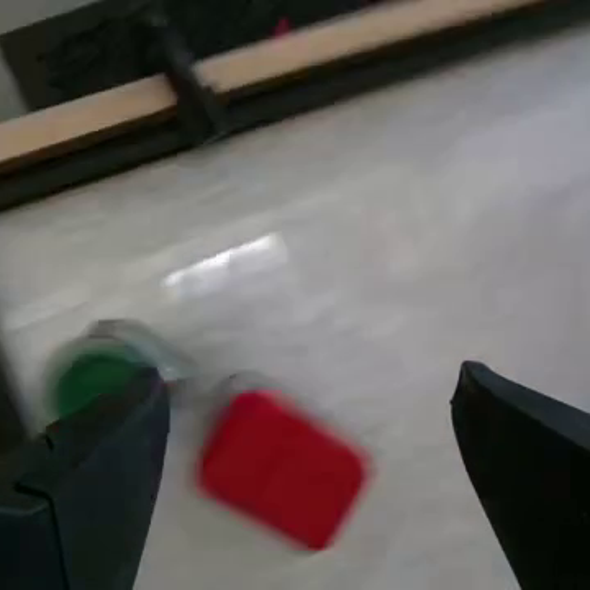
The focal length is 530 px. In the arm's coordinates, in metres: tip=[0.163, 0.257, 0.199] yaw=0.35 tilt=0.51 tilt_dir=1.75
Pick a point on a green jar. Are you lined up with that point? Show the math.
Green jar: pixel (95, 377)
Spot straight below the gripper: (260, 392)
Offset right in the picture: about -0.059 m
Offset up in the picture: about 0.005 m
Picture right, in the arm's axes = (cos(yaw), sin(yaw)) = (cos(0.35), sin(0.35)) = (0.939, 0.343)
Picture up, in the arm's axes = (-sin(yaw), cos(yaw)) = (-0.343, 0.939)
Move = offset right * picture right + offset up * picture up = -0.059 * (0.939, 0.343) + 0.005 * (-0.343, 0.939) = (-0.057, -0.016) m
New position = tip + move = (0.163, 0.257) + (-0.057, -0.016) = (0.106, 0.241) m
Distance to move = sqrt((-0.057)^2 + (-0.016)^2) = 0.059 m
Lined up (within 0.02 m)? 0.059 >= 0.02, so no
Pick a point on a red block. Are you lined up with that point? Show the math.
Red block: pixel (281, 467)
Spot straight below the gripper: (260, 392)
Offset right in the picture: about 0.009 m
Offset up in the picture: about -0.031 m
Picture right, in the arm's axes = (cos(yaw), sin(yaw)) = (cos(0.35), sin(0.35)) = (0.939, 0.343)
Picture up, in the arm's axes = (-sin(yaw), cos(yaw)) = (-0.343, 0.939)
Move = offset right * picture right + offset up * picture up = 0.009 * (0.939, 0.343) + (-0.031) * (-0.343, 0.939) = (0.019, -0.026) m
New position = tip + move = (0.163, 0.257) + (0.019, -0.026) = (0.182, 0.231) m
Distance to move = sqrt(0.019^2 + (-0.026)^2) = 0.032 m
Lined up (within 0.02 m)? 0.032 >= 0.02, so no
